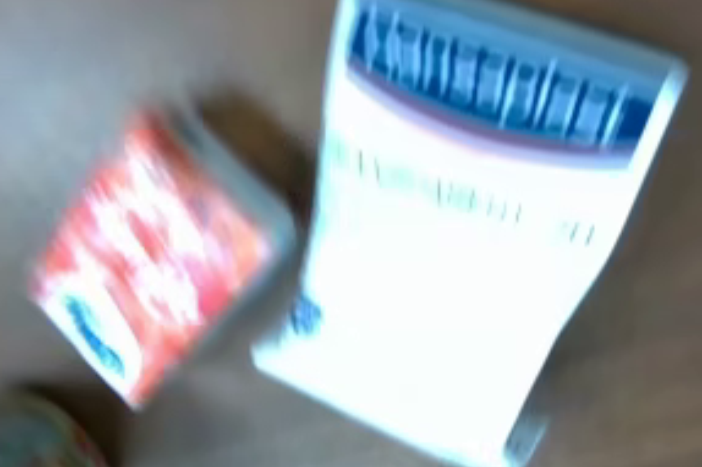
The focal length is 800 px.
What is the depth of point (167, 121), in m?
0.222
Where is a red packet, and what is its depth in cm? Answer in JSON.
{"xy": [177, 228], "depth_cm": 21.3}
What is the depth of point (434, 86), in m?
0.186
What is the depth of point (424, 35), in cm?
18.5
